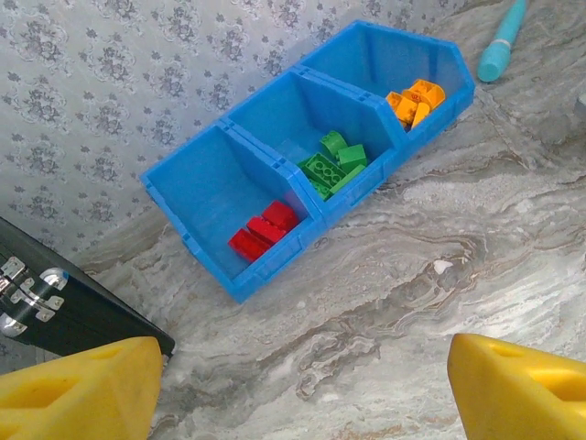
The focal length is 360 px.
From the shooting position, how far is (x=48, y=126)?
1.722ft

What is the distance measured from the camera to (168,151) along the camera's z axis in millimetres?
644

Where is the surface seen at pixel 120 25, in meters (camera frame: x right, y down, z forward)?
(-0.248, -0.274, 0.498)

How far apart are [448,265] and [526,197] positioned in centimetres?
14.0

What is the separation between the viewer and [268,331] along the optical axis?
0.451m

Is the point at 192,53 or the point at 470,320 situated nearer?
the point at 470,320

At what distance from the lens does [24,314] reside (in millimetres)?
296

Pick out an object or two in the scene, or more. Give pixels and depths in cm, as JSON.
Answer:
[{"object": "bin", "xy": [206, 188], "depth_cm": 60.1}]

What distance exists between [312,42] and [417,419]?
0.616 metres

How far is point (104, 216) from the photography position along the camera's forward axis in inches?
25.77

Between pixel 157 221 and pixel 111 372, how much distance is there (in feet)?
1.991

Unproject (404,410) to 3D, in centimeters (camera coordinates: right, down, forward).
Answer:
(10.7, 19.0, 35.8)

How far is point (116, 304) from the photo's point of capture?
380 mm

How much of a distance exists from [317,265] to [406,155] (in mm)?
200

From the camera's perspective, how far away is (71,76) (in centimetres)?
50.4

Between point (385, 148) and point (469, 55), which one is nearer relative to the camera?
point (385, 148)

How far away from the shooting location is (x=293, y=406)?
0.390 m

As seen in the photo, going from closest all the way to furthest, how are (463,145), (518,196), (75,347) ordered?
(75,347)
(518,196)
(463,145)
